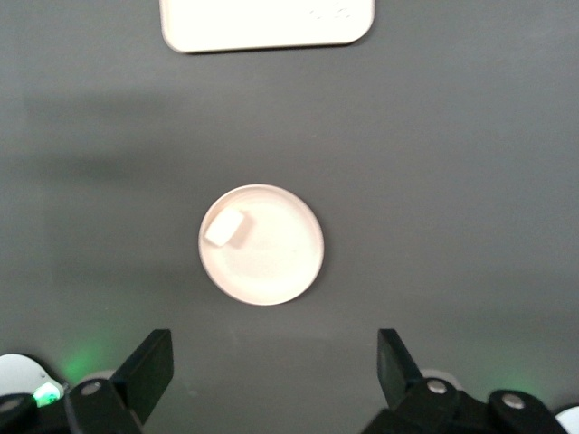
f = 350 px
[INFO] dist the rectangular tray at (x=267, y=23) to the round cream plate at (x=276, y=263): 0.362 m
[INFO] farther one between the rectangular tray at (x=267, y=23) and the spot at (x=364, y=331): the spot at (x=364, y=331)
[INFO] the round cream plate at (x=276, y=263) camera depth: 0.571 m
[INFO] true distance the spot at (x=242, y=351) to the bun at (x=226, y=226): 0.242 m
[INFO] the bun at (x=226, y=226) distance from lens: 0.536 m
[INFO] the spot at (x=378, y=385) distance to camera: 0.600 m
